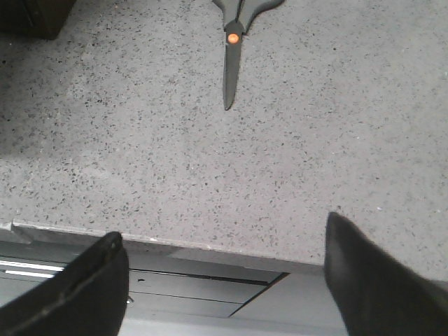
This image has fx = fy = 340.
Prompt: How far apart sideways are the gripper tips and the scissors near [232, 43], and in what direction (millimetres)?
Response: My estimate is 6 millimetres right.

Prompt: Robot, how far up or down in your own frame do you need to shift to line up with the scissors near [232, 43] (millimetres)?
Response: Approximately 59 millimetres up.

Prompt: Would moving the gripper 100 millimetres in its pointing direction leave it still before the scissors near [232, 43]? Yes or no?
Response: Yes

